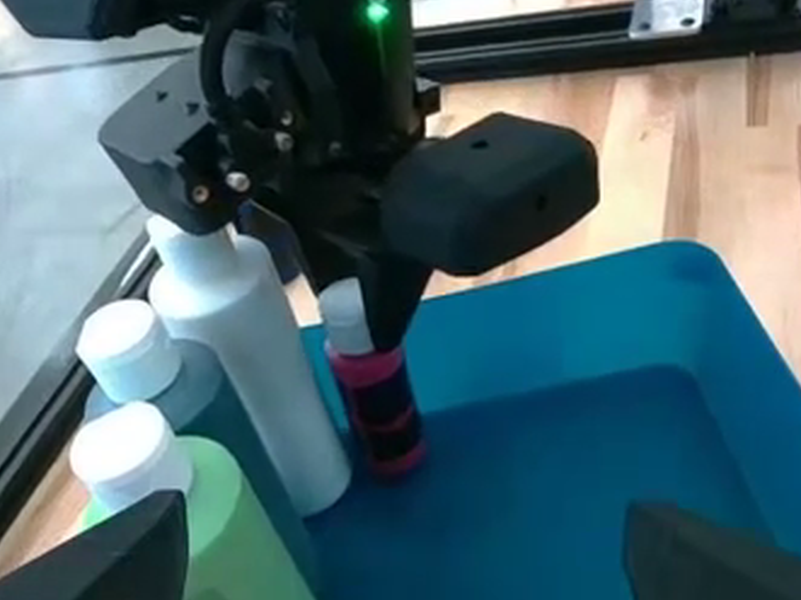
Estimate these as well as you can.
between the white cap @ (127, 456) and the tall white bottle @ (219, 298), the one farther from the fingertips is the tall white bottle.
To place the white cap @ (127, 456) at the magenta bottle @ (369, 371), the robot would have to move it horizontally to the right in the image.
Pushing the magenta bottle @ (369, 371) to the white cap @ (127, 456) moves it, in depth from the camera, closer
